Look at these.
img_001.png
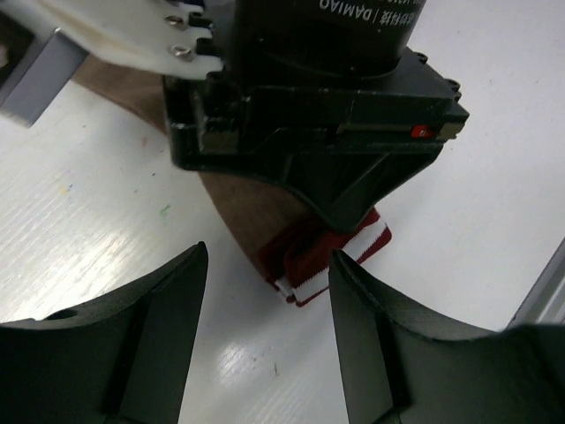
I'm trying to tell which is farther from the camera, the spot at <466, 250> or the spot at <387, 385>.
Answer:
the spot at <466, 250>
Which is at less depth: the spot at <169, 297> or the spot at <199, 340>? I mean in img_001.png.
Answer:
the spot at <169, 297>
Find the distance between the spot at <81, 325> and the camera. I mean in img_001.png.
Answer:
about 2.5 inches
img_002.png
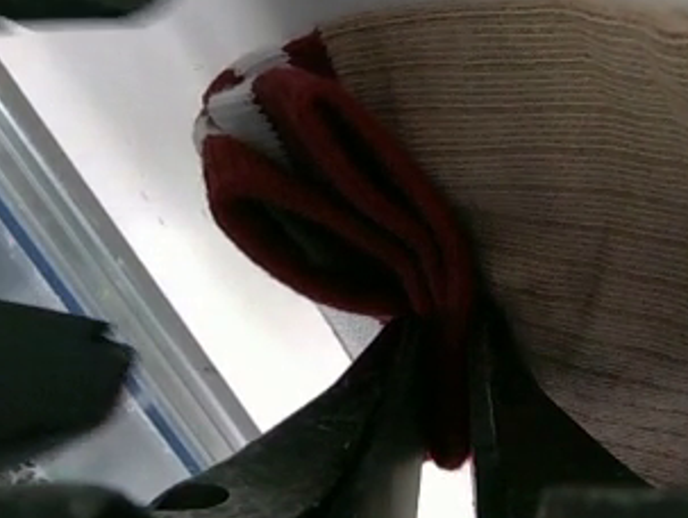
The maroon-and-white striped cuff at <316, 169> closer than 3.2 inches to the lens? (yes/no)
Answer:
no
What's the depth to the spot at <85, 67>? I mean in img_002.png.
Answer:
about 8.4 inches
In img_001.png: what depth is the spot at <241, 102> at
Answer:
about 3.3 inches
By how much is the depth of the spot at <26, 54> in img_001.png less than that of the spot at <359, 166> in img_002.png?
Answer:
1.8 inches
